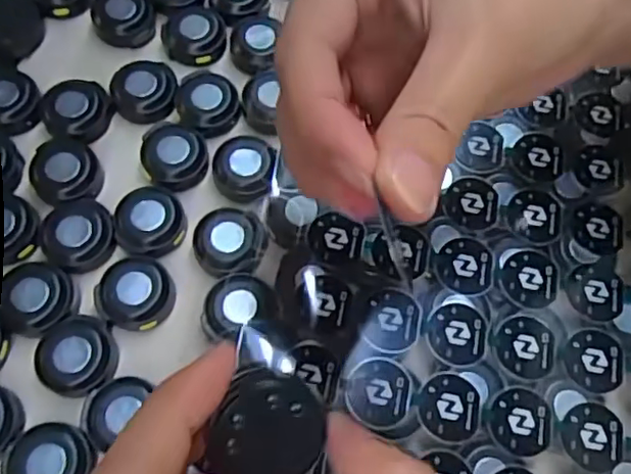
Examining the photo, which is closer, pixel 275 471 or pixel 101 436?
pixel 275 471

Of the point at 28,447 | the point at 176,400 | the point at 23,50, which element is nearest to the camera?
the point at 176,400

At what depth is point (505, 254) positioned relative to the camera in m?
0.257

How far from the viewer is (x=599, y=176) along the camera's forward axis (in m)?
0.272

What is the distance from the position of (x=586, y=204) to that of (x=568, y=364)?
7.2 centimetres

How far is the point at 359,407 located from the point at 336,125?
0.126 metres

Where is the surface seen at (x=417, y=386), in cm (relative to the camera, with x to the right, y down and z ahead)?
(3.9, 5.7, 23.4)

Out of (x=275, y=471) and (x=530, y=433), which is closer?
(x=275, y=471)

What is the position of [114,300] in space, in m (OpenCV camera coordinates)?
(-0.079, 0.025, 0.241)

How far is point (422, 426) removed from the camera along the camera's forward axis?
0.752ft

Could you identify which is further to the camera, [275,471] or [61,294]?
[61,294]

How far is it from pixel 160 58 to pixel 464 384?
21.0 cm

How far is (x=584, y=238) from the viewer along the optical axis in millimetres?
260

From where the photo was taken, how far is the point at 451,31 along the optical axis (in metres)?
0.152

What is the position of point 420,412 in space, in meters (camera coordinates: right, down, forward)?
(0.040, 0.066, 0.231)

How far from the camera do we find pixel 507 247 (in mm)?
258

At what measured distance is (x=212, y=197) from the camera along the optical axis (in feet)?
0.893

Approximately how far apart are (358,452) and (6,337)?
16.4cm

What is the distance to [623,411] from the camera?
246 mm

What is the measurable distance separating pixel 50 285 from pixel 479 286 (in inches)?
6.84

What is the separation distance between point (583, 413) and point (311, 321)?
0.110m

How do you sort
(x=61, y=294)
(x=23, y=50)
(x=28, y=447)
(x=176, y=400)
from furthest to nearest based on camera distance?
1. (x=23, y=50)
2. (x=61, y=294)
3. (x=28, y=447)
4. (x=176, y=400)

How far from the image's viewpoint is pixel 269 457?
15.2 centimetres
